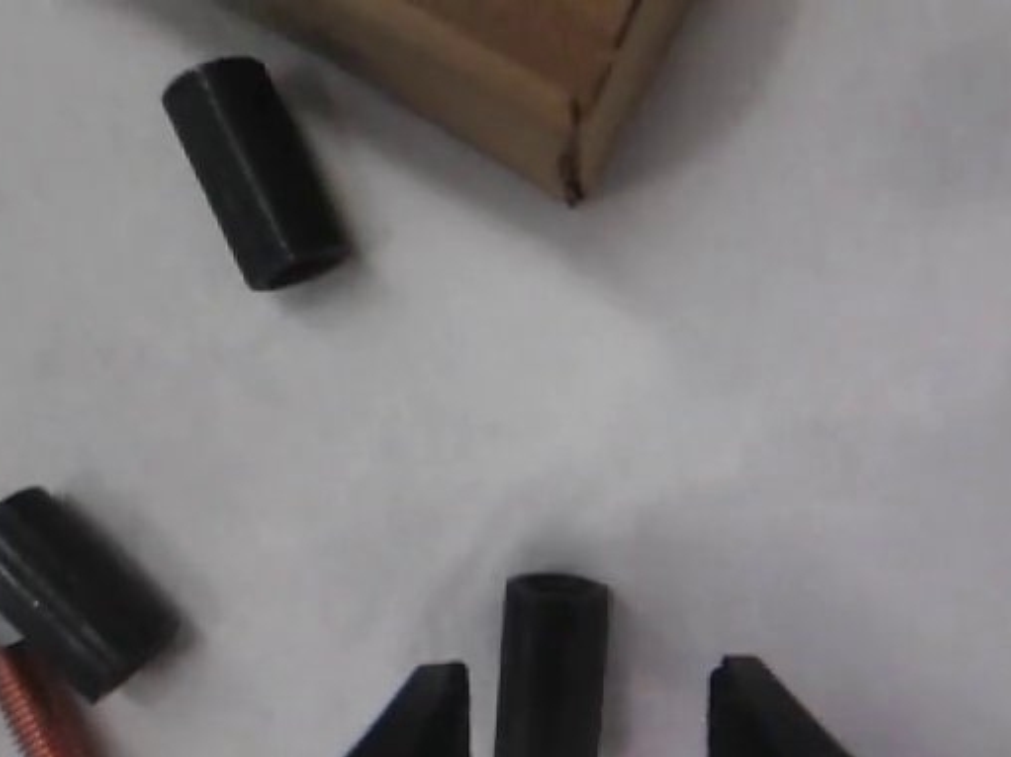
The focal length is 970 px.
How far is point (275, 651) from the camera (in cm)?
17.6
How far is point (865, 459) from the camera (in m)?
0.174
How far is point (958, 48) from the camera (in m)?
0.169
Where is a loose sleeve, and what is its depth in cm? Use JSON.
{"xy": [549, 674], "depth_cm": 16.2}
